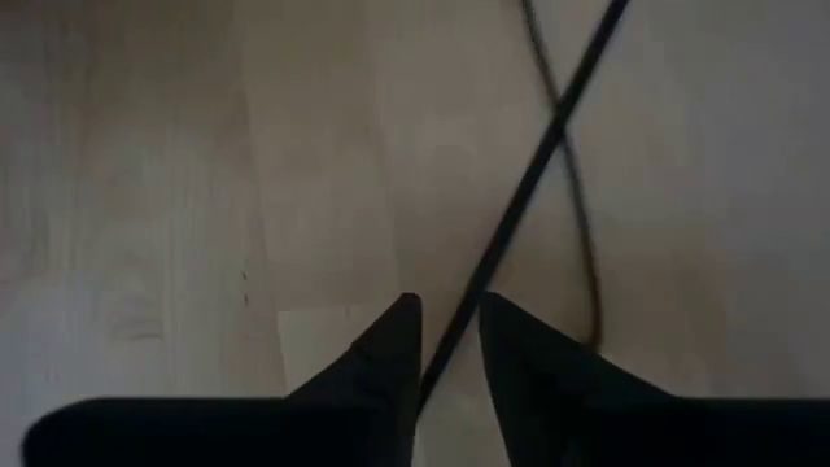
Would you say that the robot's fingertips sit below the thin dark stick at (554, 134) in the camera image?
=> Yes.
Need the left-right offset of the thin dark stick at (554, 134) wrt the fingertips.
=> Around 2.8 centimetres to the right.
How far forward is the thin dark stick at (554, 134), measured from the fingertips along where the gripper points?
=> 2.5 centimetres ahead.
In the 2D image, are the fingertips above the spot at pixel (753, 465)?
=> Yes.
